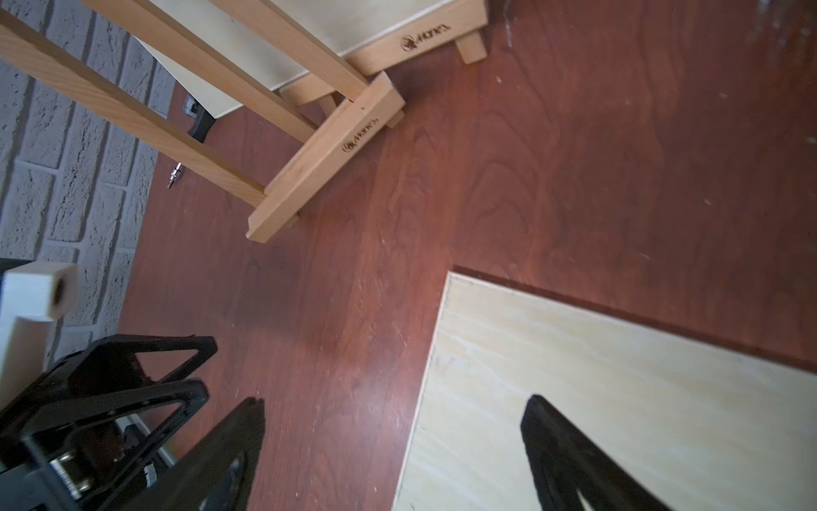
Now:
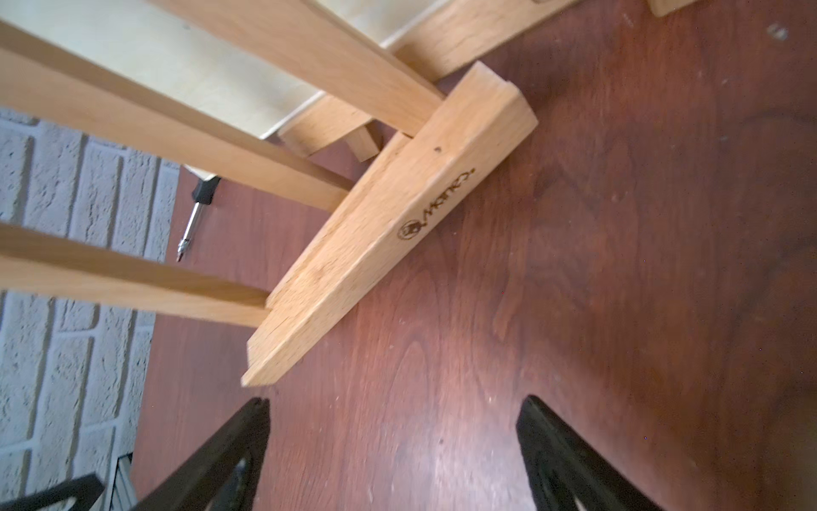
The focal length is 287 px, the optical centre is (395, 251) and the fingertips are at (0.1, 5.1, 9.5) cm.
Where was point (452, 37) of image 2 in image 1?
[371, 58]
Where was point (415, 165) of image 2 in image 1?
[351, 114]
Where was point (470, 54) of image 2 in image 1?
[380, 67]
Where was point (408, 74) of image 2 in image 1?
[350, 71]
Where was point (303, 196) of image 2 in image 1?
[292, 130]
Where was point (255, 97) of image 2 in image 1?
[266, 67]
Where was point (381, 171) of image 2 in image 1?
[336, 117]
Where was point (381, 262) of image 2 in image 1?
[333, 164]
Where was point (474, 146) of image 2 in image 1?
[377, 109]
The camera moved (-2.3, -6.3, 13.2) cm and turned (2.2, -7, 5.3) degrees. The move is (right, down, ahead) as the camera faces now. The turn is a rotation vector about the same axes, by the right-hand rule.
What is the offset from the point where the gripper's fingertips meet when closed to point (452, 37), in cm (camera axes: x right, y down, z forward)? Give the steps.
In image 1: (371, 58)
Lens distortion: small
With the camera's turn undone = (371, 58) rotated by (-2.2, 7, -5.3) degrees = (390, 76)
Shift in x = 390 − 452 = -62 px
Pixels from centre = 390 − 395 = -5 px
Depth = (focal length × move right − pixels from centre × move ahead) / shift = (287 × (-2.3) − (-5) × 13.2) / (-62) = (-660.1 − (-66)) / (-62) = -594.1 / (-62) = 9.6 cm
Right of the camera ≈ 1.9 cm
Down from the camera ≈ -6.7 cm
Offset = (right, down, depth) − fingertips = (1.9, -6.7, 9.6) − (0.1, 5.1, 9.5) = (1.8, -11.8, 0.1) cm
Would closing now pinch that exact spot? no
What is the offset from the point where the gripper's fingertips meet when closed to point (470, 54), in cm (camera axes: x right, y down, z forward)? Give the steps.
In image 1: (380, 67)
Lens distortion: small
With the camera's turn undone = (380, 67) rotated by (-2.2, 7, -5.3) degrees = (399, 83)
Shift in x = 399 − 470 = -71 px
Pixels from centre = 399 − 395 = 4 px
Depth = (focal length × move right − pixels from centre × move ahead) / shift = (287 × (-2.3) − 4 × 13.2) / (-71) = (-660.1 − 52.8) / (-71) = -712.9 / (-71) = 10.0 cm
Right of the camera ≈ 2.6 cm
Down from the camera ≈ -6.4 cm
Offset = (right, down, depth) − fingertips = (2.6, -6.4, 10.0) − (0.1, 5.1, 9.5) = (2.5, -11.5, 0.5) cm
Would closing now pinch that exact spot? no
